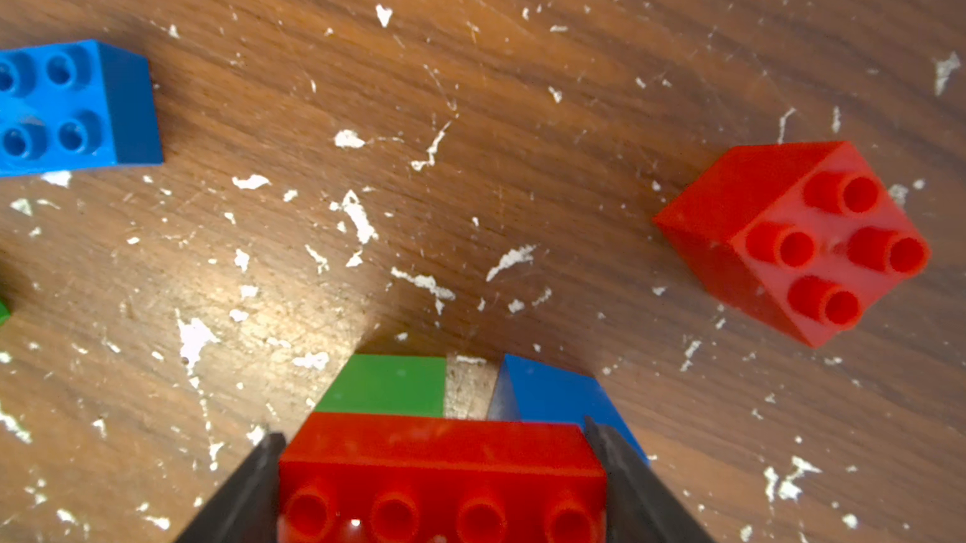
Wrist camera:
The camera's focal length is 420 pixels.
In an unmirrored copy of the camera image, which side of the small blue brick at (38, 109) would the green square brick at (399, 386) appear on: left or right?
Right
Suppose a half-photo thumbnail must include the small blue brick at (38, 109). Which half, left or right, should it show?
Left
